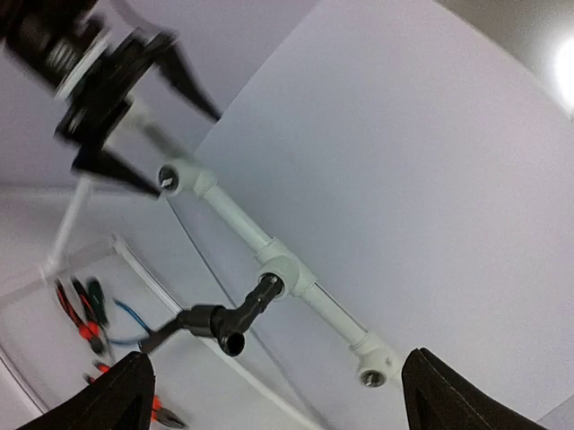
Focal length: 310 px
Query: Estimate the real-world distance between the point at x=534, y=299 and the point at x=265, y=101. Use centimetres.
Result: 79.7
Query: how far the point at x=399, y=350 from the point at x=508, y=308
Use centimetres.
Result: 25.9
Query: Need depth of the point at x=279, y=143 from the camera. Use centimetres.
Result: 75.0
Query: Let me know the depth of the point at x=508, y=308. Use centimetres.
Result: 50.2
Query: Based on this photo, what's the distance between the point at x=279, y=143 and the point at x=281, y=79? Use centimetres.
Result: 17.5
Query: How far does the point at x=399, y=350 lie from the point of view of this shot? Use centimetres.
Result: 61.4
